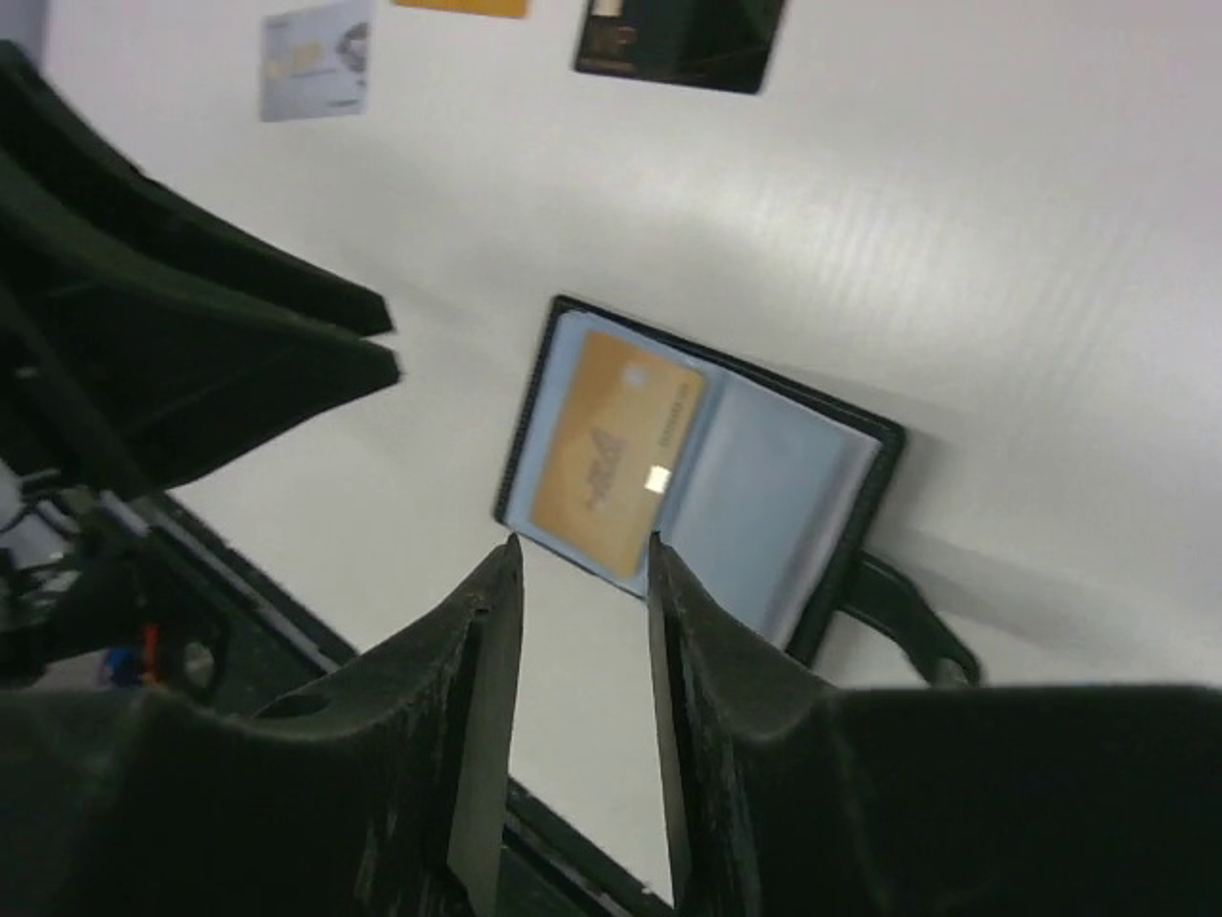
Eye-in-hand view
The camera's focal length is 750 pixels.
**Estimate the camera's range to the tan-gold credit card @ (631, 402).
(a) 544 mm (b) 287 mm (c) 1958 mm (d) 1032 mm**
(b)

**What's the distance between the card holder @ (783, 472) and the tan-gold credit card @ (631, 402)?
(a) 133 mm (b) 92 mm (c) 64 mm (d) 44 mm**
(c)

**Next: overall length of the tan-gold credit card @ (631, 402).
(a) 171 mm (b) 84 mm**
(b)

